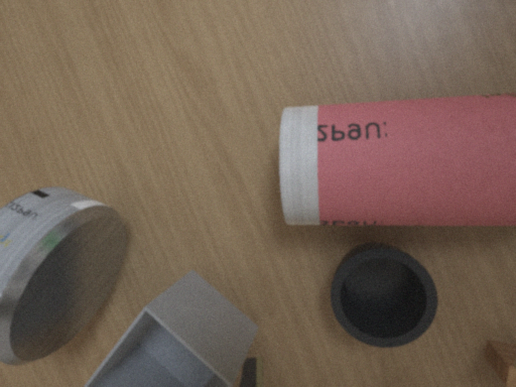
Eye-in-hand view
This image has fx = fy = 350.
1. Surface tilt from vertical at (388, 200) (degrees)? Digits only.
60
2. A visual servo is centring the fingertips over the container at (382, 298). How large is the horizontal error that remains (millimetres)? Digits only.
16
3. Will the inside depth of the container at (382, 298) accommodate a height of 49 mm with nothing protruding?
no
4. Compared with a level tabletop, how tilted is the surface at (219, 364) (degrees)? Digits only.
89
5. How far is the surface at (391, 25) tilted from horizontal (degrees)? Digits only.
0
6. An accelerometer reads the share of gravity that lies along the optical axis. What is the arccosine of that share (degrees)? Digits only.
13
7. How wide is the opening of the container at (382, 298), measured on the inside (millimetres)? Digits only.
38
